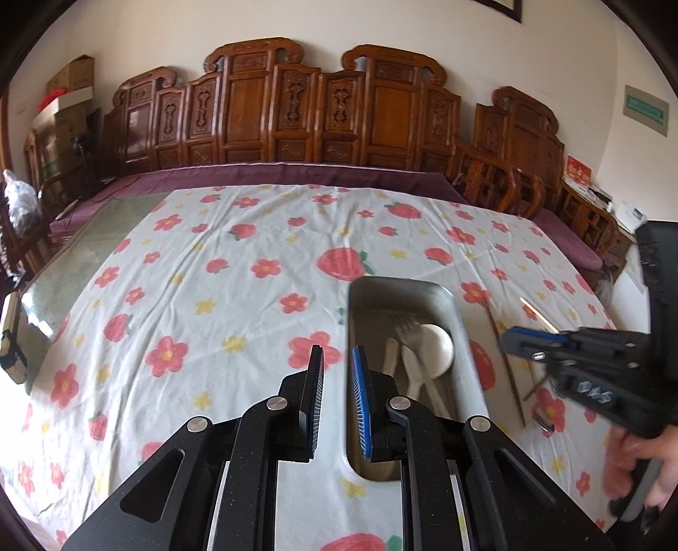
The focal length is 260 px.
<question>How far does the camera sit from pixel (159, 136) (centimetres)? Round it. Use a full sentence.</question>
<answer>The camera is separated from pixel (159, 136) by 99 cm.</answer>
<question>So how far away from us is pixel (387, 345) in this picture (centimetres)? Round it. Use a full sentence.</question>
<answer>From the lens, pixel (387, 345) is about 28 cm away.</answer>
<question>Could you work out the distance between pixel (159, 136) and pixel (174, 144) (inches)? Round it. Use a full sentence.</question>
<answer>The direct distance between pixel (159, 136) and pixel (174, 144) works out to 5 in.</answer>
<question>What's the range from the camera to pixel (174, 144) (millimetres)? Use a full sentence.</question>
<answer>From the lens, pixel (174, 144) is about 1028 mm away.</answer>
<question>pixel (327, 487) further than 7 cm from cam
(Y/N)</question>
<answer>Y</answer>
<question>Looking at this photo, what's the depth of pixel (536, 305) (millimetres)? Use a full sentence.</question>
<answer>From the viewpoint of this photo, pixel (536, 305) is 357 mm away.</answer>
